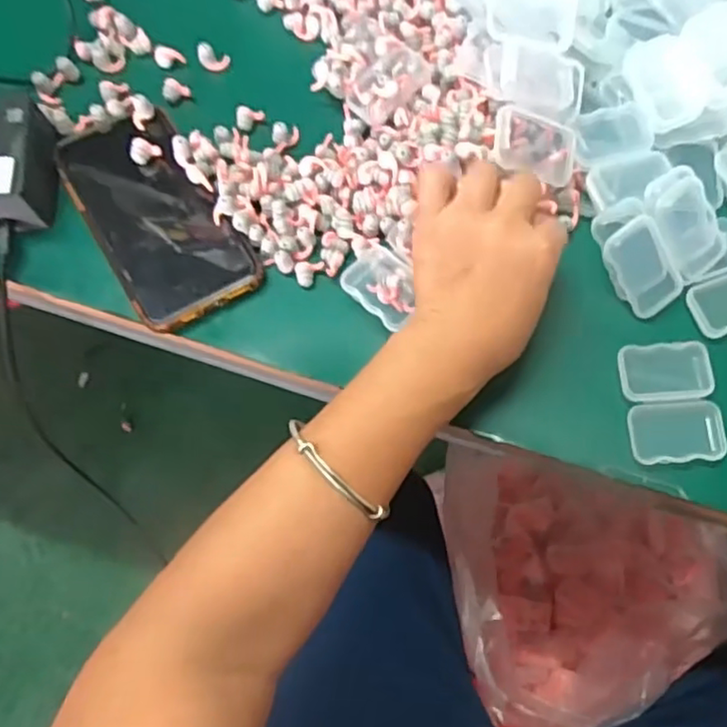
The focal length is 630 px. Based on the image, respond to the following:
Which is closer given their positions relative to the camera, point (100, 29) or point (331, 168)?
point (331, 168)

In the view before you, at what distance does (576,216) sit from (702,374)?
0.132 m

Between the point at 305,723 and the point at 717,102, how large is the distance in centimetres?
51.5

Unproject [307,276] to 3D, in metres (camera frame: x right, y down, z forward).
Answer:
(-0.030, -0.049, 0.426)

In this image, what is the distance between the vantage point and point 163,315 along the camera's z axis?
42.1 centimetres

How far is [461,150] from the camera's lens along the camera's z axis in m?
0.415

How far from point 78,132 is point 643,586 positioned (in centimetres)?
67.2

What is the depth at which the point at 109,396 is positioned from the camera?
1.216 meters

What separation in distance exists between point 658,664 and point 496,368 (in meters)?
0.364

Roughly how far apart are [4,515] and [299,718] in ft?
3.075

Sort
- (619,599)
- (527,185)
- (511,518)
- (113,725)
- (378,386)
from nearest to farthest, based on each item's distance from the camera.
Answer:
(113,725)
(378,386)
(527,185)
(619,599)
(511,518)

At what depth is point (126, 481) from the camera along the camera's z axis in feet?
4.087

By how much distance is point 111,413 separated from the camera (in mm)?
1211

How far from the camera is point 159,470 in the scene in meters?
1.294

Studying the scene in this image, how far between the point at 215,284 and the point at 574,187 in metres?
0.239

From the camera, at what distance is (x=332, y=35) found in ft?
1.662

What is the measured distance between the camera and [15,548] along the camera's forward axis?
116.9 cm

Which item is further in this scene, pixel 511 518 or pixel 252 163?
pixel 511 518

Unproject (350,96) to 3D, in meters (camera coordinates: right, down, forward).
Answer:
(-0.002, -0.169, 0.471)

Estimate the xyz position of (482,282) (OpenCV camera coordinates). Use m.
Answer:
(0.063, -0.039, 0.332)

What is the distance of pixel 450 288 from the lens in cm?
34.3

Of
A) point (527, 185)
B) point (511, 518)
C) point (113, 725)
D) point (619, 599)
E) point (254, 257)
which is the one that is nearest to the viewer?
point (113, 725)
